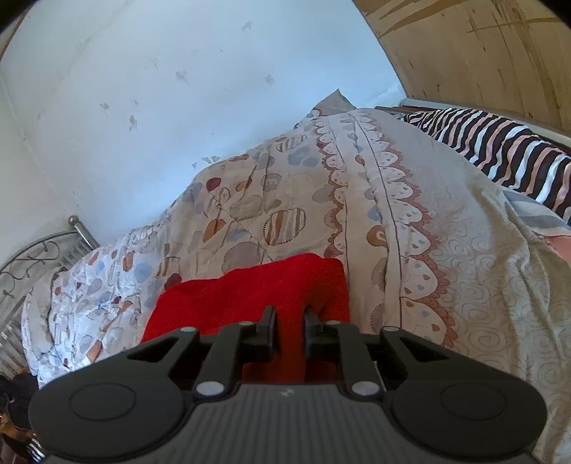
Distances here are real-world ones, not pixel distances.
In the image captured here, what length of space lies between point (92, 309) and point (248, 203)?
1.799 ft

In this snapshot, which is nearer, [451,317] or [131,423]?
[131,423]

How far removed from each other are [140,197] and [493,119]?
5.950ft

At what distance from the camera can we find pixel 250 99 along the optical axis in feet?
4.029

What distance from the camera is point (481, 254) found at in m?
0.197

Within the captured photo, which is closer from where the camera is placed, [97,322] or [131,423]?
[131,423]

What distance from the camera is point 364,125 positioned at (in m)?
0.521

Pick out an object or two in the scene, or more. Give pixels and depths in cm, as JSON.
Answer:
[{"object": "zebra-striped pillow", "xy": [506, 150], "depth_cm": 29.4}]

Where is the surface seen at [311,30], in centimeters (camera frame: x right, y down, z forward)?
(11.4, -111.7, 100.9)

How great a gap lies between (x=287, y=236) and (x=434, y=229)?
0.225 m

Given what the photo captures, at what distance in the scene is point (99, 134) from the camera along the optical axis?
1.273 meters

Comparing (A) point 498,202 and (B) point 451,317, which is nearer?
(B) point 451,317

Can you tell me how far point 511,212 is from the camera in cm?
21.9

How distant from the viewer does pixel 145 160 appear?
1.397 meters

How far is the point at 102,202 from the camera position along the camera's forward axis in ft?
5.048

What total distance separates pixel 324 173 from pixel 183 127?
1.187 metres

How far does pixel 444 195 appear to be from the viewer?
284 millimetres

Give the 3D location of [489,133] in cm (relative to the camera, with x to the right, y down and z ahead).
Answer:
(35.6, -20.4, 33.5)
